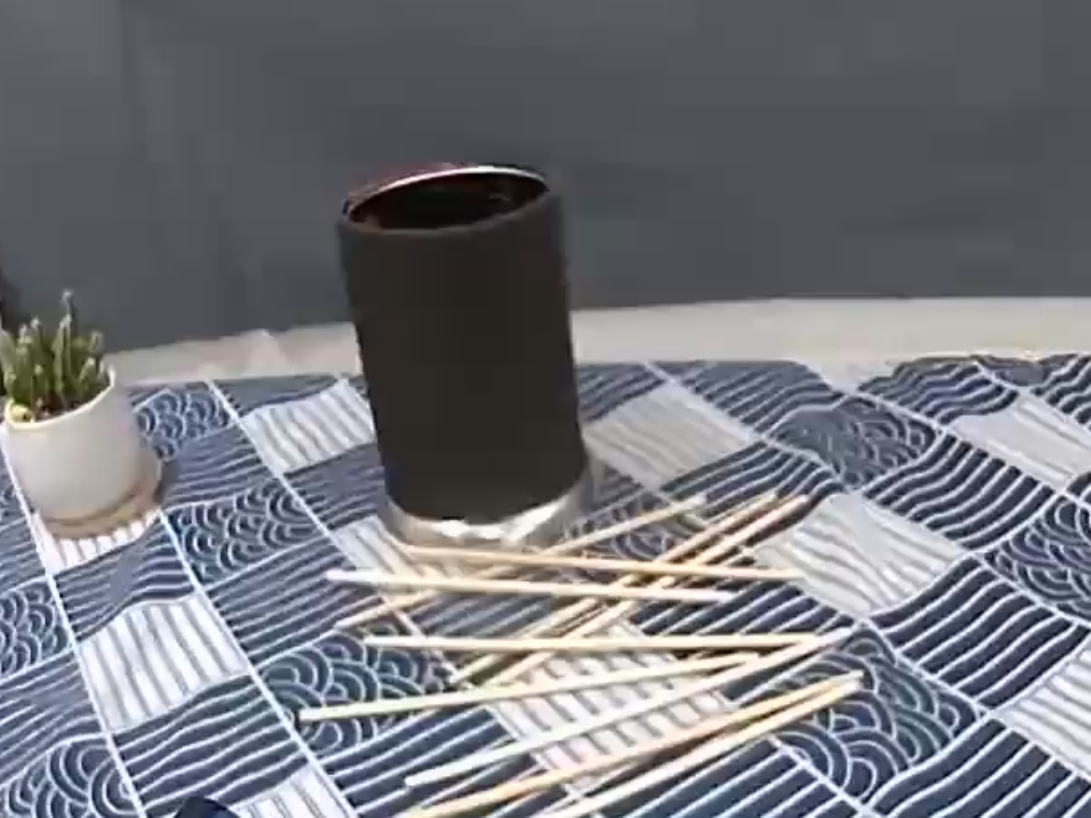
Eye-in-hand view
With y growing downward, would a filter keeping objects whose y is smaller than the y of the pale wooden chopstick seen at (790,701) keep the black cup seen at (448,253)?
yes
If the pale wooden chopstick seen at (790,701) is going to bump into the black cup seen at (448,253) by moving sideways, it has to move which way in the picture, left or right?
left
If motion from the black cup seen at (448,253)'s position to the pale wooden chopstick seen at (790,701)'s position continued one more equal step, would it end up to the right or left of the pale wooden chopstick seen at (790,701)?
right
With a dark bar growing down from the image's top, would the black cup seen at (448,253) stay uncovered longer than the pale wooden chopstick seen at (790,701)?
no
